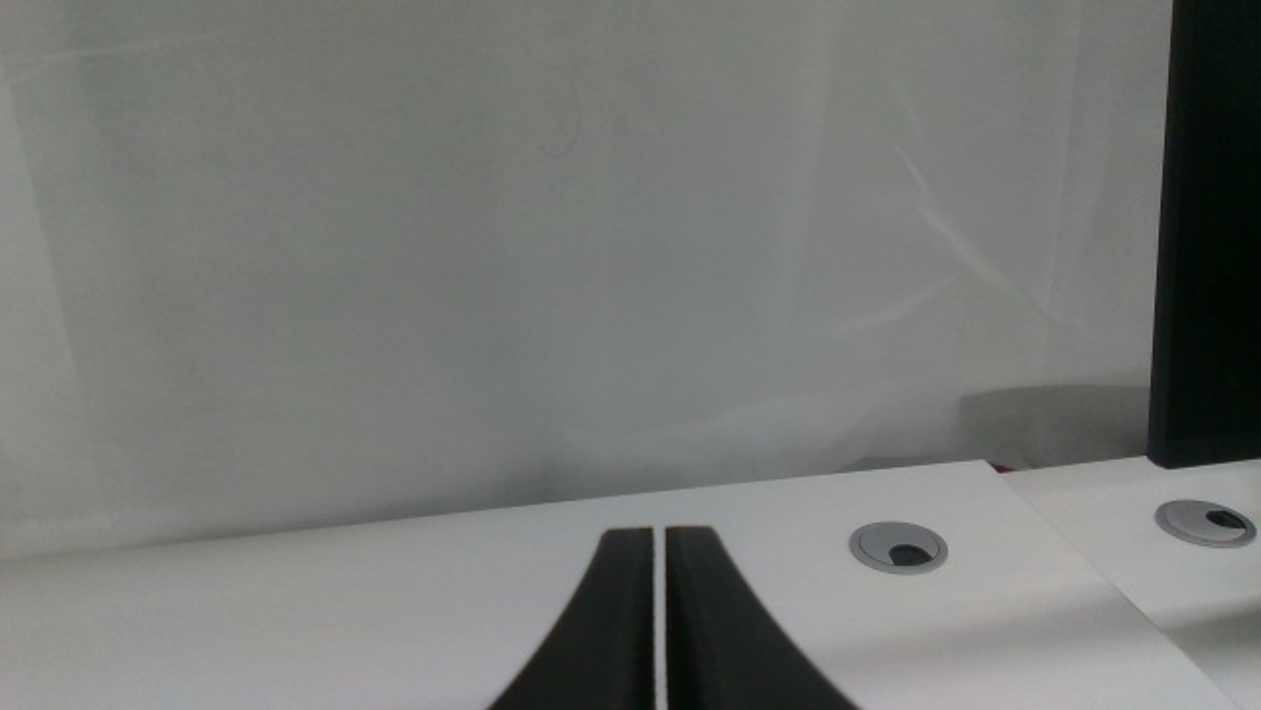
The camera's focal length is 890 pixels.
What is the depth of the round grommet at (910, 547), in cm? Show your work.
Physical size ≈ 5.6 cm
Endpoints: (850, 547), (946, 547)
Apparent size = 946 - 850 = 96 px
Distance = focal length * physical size / apparent size = 890 * 5.6 / 96 = 51.9 cm
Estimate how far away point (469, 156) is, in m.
0.546
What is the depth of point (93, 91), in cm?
49.8
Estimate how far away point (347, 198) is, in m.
0.542
